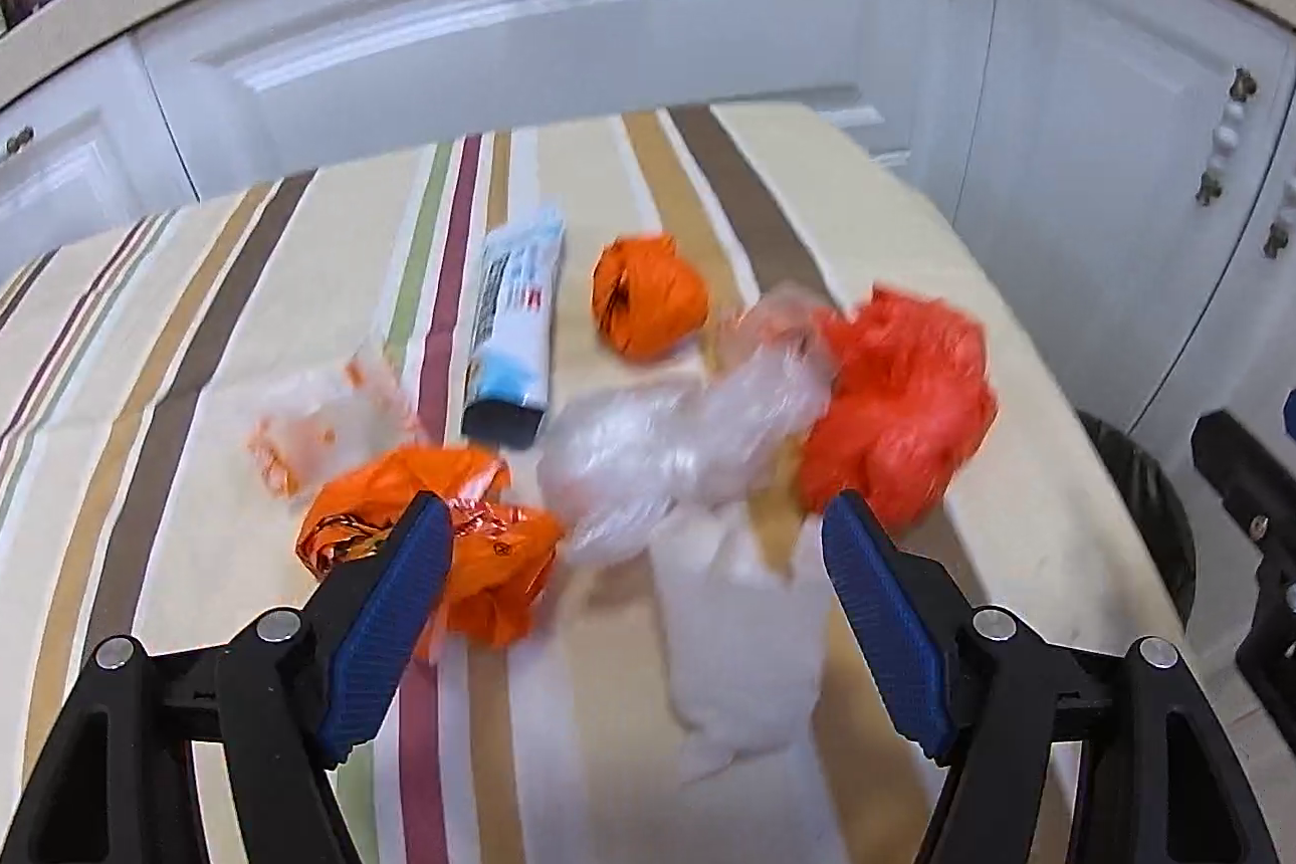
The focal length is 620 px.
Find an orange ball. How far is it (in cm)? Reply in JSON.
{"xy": [649, 293], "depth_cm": 20.7}
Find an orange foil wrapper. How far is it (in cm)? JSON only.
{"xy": [501, 558], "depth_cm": 12.7}
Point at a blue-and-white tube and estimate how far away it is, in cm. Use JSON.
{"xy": [513, 329], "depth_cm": 20.9}
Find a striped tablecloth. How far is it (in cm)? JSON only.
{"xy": [137, 399], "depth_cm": 23.7}
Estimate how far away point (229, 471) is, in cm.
20.3
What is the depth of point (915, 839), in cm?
10.4
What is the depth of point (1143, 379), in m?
0.45
